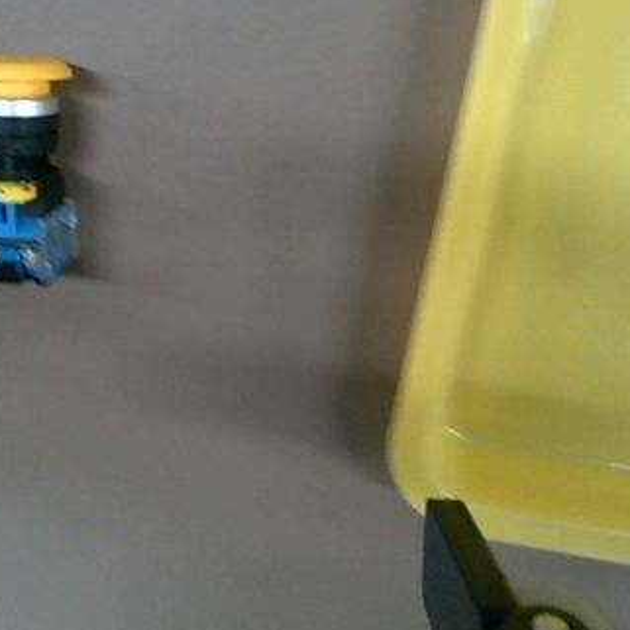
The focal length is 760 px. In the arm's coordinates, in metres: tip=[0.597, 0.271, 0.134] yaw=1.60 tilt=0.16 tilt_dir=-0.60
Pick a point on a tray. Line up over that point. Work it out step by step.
Tray: pixel (489, 236)
Spot straight below the gripper: (260, 303)
Offset right in the image ≈ 0.086 m
Offset up in the image ≈ 0.029 m
Image right, in the arm's axes = (cos(yaw), sin(yaw)) = (cos(1.60), sin(1.60)) = (-0.029, 1.000)
Image up, in the arm's axes = (-sin(yaw), cos(yaw)) = (-1.000, -0.029)
Move = offset right × image right + offset up × image up = 0.086 × (-0.029, 1.000) + 0.029 × (-1.000, -0.029) = (-0.031, 0.085) m
New position = tip + move = (0.597, 0.271) + (-0.031, 0.085) = (0.566, 0.356) m
Length of the move = √((-0.031)² + 0.085²) = 0.090 m
Lined up before moving (within 0.02 m)? 0.090 ≥ 0.02, so no
